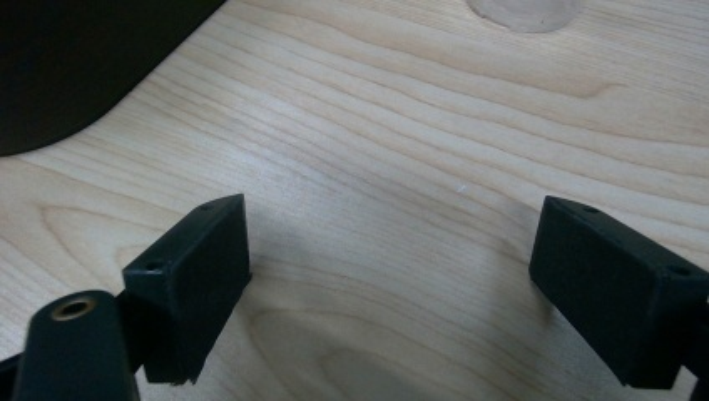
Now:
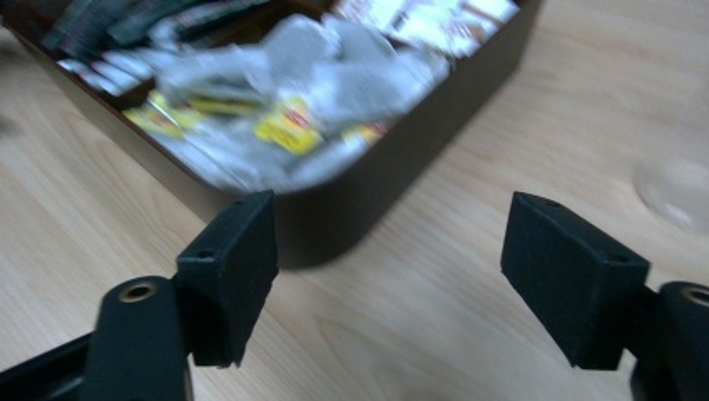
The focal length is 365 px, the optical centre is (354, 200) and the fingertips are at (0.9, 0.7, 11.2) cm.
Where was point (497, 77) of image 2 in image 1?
out of view
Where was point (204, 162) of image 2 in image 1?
out of view
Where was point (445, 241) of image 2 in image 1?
[230, 86]
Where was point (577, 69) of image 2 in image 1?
out of view
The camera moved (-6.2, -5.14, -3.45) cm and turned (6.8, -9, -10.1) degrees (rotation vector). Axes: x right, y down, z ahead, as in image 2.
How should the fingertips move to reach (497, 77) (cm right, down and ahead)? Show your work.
Match in image 1: out of view, so can't triangulate
Depth by eye ~ 21.9 cm
Right of the camera = (x - centre x) * depth / focal length = (497 - 354) * 21.9 / 365 = 8.6 cm
Down from the camera = (y - centre y) * depth / focal length = (77 - 200) * 21.9 / 365 = -7.4 cm
Offset = (right, down, depth) - fingertips = (8.6, -7.4, 21.9) - (0.9, 0.7, 11.2) = (7.7, -8.1, 10.7) cm
Would closing now pinch that exact spot? no
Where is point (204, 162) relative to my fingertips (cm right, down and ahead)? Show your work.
Match in image 1: out of view, so can't triangulate
Depth by eye ~ 14.9 cm
Right of the camera = (x - centre x) * depth / focal length = (204 - 354) * 14.9 / 365 = -6.1 cm
Down from the camera = (y - centre y) * depth / focal length = (162 - 200) * 14.9 / 365 = -1.6 cm
Offset = (right, down, depth) - fingertips = (-6.1, -1.6, 14.9) - (0.9, 0.7, 11.2) = (-7.0, -2.3, 3.7) cm
Would closing now pinch that exact spot? no
